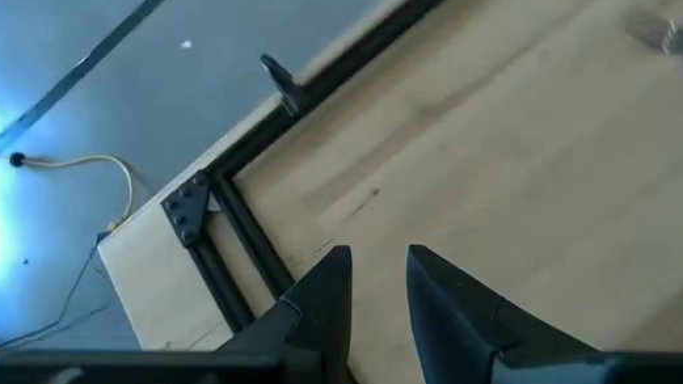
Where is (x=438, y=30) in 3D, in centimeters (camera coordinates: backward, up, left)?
(-42.1, 16.0, -9.7)

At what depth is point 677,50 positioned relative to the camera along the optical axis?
35.2 centimetres

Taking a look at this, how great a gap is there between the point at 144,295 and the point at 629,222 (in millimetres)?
481

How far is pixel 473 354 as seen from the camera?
2.58 inches

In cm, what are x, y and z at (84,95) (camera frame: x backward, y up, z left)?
(-177.5, 40.7, 107.8)

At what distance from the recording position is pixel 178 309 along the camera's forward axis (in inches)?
17.64

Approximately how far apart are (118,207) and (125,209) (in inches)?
1.29

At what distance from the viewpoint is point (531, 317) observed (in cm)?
6.9

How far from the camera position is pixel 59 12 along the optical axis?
6.270 ft

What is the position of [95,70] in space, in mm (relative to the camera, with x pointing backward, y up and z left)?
(-1781, 513, 1038)

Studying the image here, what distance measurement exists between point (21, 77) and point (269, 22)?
125.3 cm

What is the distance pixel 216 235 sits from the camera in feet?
1.47

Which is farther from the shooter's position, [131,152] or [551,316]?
[131,152]

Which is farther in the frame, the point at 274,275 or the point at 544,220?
the point at 274,275

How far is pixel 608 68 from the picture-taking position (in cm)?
36.6

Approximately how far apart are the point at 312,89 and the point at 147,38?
1570mm

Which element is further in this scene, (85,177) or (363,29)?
(85,177)

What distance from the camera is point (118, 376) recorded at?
36 mm

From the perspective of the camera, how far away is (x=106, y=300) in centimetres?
154.9

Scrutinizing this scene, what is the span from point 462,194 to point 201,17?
157.7 cm

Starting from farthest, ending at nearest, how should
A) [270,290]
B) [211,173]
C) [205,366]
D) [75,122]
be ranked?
[75,122]
[211,173]
[270,290]
[205,366]

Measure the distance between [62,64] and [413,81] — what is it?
197.9 centimetres

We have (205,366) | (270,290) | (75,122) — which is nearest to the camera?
(205,366)
